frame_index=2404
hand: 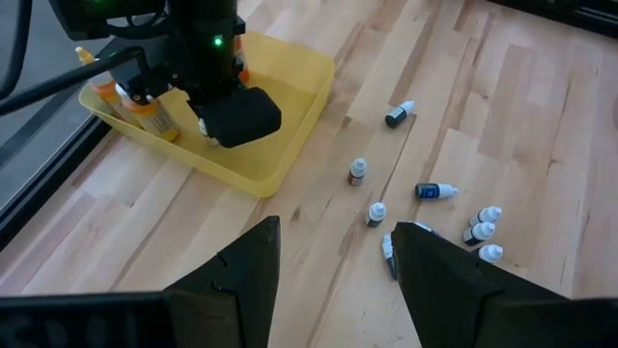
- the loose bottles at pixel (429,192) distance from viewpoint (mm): 362
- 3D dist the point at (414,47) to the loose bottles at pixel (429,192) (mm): 248
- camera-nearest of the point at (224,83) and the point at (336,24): point at (224,83)
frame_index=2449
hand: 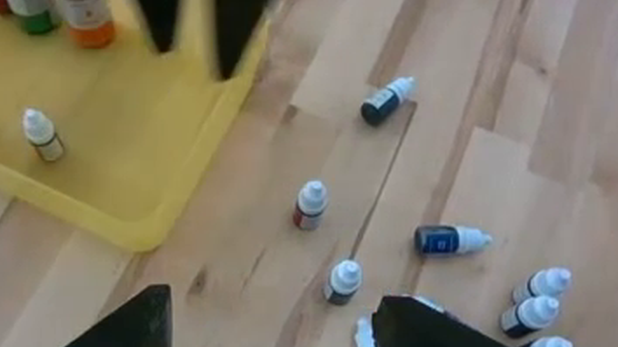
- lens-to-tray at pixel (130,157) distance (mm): 393
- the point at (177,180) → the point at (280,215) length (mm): 79
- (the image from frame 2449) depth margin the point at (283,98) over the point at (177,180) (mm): 90
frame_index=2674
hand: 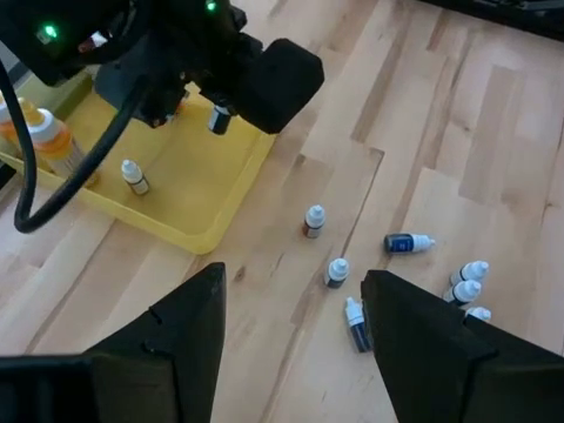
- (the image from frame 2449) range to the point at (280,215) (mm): 387
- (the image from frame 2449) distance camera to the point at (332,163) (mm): 412
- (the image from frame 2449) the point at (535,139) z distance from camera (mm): 444
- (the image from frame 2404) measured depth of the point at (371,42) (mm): 482
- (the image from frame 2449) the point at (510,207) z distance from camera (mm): 415
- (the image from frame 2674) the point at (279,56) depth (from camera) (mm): 264
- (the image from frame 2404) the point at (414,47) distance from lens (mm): 480
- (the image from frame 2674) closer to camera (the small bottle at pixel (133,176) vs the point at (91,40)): point at (91,40)
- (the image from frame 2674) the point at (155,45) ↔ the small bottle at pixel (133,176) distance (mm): 162
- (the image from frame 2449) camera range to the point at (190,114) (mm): 416
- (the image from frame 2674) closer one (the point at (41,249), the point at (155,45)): point at (155,45)
